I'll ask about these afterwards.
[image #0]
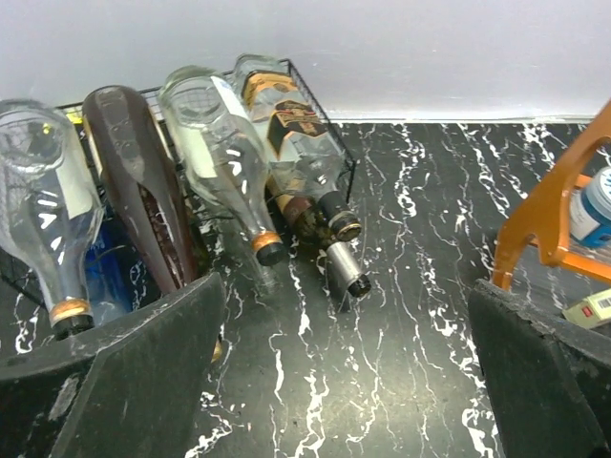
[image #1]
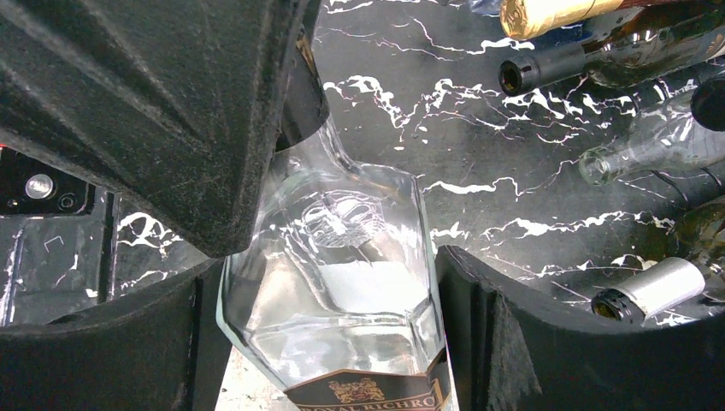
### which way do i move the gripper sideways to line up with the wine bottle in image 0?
Left.

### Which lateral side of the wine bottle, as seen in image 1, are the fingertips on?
Left.

